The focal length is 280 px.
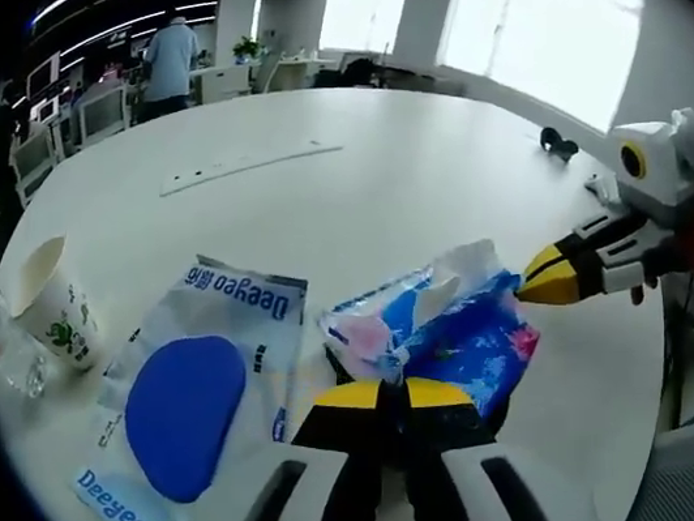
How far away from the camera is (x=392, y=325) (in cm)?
11.9

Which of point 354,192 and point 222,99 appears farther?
point 222,99

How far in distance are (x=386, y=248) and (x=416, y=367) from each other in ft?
0.482

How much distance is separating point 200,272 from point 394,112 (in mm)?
670

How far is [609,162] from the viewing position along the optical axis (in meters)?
1.203

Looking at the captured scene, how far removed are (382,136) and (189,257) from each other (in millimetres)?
417

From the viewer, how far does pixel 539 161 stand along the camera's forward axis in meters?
0.575

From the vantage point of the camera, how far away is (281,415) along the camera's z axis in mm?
133

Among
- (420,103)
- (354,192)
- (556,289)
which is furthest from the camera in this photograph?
(420,103)

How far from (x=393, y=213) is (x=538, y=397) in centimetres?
23.1

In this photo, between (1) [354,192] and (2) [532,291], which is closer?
(2) [532,291]

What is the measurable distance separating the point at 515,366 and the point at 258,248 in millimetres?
223

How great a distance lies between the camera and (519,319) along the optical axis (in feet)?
0.543

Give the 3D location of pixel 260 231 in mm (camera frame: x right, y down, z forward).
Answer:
(-84, -27, 258)

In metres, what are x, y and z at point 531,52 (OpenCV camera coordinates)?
(1.401, -1.697, 1.366)

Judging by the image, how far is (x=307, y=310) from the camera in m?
0.198

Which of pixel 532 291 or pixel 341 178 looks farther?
pixel 341 178

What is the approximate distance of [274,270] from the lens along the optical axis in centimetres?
22.3

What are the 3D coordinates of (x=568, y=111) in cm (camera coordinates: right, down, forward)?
(162.6, -115.7, 136.2)

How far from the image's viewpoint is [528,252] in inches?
10.67

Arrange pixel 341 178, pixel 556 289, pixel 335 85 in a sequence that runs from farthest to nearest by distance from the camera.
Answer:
pixel 335 85 > pixel 341 178 > pixel 556 289

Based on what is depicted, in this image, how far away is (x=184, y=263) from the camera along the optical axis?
221 millimetres

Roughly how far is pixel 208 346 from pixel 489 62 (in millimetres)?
2702
